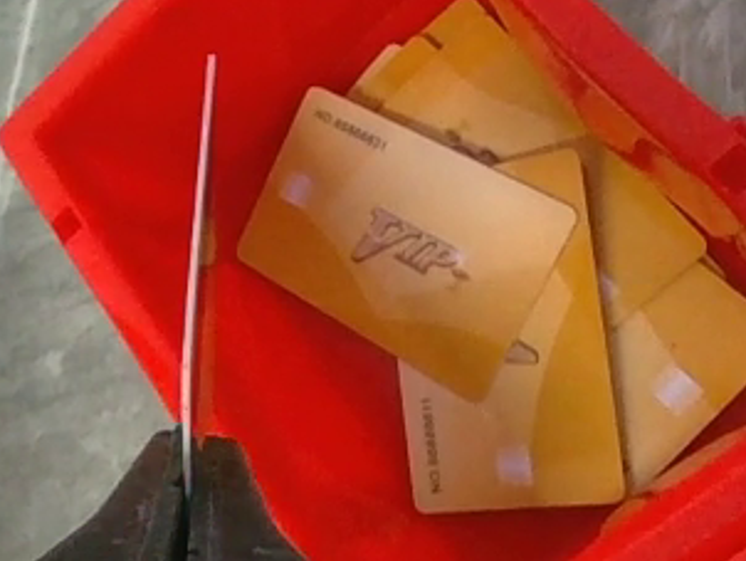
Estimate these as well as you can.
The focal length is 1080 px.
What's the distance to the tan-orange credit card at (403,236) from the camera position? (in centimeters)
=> Roughly 28.2cm.
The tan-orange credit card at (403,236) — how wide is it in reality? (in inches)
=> Roughly 2.1in.
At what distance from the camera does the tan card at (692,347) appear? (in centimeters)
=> Roughly 24.9cm.
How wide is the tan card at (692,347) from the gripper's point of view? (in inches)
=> Roughly 1.5in.
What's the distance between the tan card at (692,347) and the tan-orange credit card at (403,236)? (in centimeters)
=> Roughly 7.6cm.
